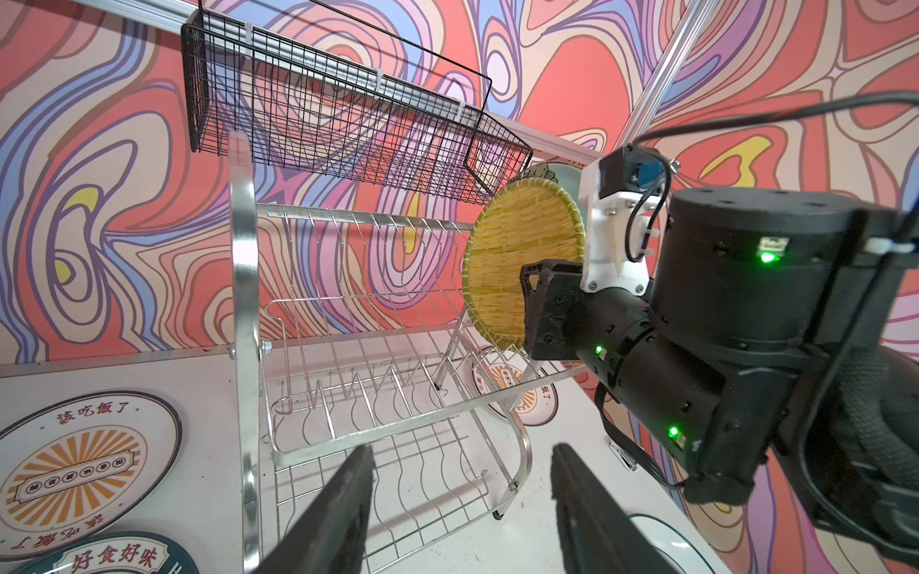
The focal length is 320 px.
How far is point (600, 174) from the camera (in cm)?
22.6
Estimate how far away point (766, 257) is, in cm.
11.6
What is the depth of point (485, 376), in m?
0.498
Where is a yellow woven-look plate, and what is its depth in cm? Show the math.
Location: (528, 228)
Endpoints: (472, 320), (564, 190)
Span in pixels = √((564 - 472)² + (320 - 190)²) = 159 px
Real span ≈ 17.6 cm
Depth = focal length · real span / span in pixels = 320 · 17.6 / 159 = 35.4 cm
